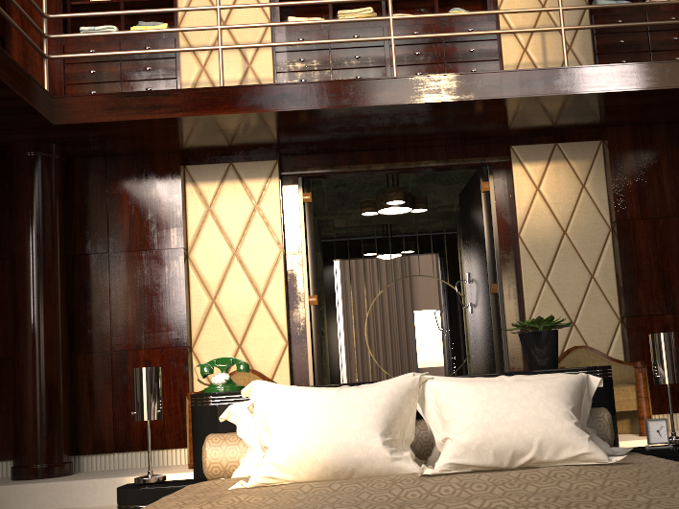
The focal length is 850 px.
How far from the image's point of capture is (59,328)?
4.98 metres

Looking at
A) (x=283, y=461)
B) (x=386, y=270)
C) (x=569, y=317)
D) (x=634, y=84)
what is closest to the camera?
(x=283, y=461)

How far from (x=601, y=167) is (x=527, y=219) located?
1.94ft

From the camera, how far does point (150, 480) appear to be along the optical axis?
285cm

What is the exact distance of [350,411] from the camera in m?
2.33

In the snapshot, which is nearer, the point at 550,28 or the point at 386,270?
the point at 550,28

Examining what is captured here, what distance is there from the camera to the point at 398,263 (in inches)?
287

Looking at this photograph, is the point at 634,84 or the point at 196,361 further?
the point at 196,361

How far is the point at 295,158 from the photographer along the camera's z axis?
5634mm

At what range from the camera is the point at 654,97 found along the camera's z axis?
4.85 metres

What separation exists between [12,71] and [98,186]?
3.96 feet

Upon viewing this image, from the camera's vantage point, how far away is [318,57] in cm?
566

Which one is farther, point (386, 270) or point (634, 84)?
point (386, 270)

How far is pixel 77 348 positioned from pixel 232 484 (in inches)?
119

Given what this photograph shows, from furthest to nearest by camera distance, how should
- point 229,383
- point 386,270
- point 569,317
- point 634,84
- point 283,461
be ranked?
1. point 386,270
2. point 569,317
3. point 634,84
4. point 229,383
5. point 283,461

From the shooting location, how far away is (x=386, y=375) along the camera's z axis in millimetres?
7147

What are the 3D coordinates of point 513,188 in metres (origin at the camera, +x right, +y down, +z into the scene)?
(1.12, -0.43, 5.45)

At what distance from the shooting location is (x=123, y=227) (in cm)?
537

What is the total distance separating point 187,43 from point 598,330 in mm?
3220

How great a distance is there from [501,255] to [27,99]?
2929mm

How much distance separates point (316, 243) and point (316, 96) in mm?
2483

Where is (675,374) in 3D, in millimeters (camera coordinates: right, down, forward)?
(1169, 416, 2881)

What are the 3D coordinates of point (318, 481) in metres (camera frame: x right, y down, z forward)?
(-0.06, 0.62, 2.31)
